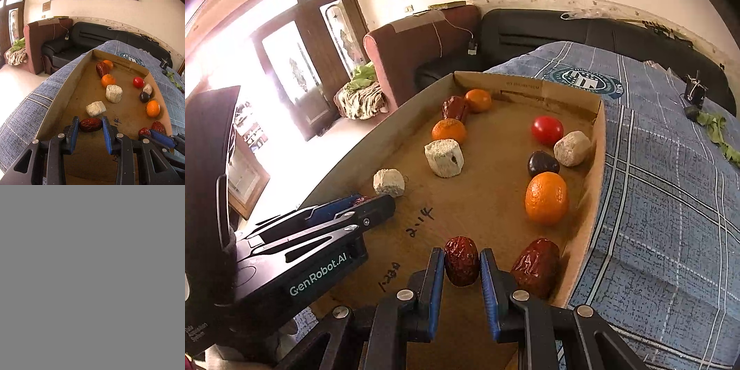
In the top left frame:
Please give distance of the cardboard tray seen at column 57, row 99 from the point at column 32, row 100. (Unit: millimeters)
72 millimetres
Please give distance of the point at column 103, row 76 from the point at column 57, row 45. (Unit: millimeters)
1259 millimetres
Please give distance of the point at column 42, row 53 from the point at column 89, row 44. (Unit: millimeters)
761 millimetres
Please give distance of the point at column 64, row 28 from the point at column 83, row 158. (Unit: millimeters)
1712 millimetres
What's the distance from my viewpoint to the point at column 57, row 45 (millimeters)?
1094 millimetres
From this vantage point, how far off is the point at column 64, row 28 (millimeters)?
1182 millimetres
